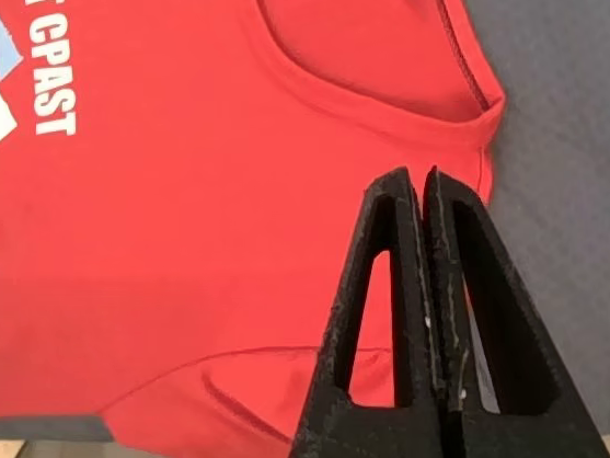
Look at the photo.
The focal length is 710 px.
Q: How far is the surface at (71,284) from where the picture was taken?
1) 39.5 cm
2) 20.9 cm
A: 1
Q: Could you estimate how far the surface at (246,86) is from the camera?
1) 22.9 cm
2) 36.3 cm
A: 2
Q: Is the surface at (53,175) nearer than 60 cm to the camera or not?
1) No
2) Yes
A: 2
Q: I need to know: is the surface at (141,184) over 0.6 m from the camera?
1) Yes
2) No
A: 2
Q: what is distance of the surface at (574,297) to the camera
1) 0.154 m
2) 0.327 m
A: 2
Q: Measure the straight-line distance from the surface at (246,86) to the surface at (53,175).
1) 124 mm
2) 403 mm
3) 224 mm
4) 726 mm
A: 1
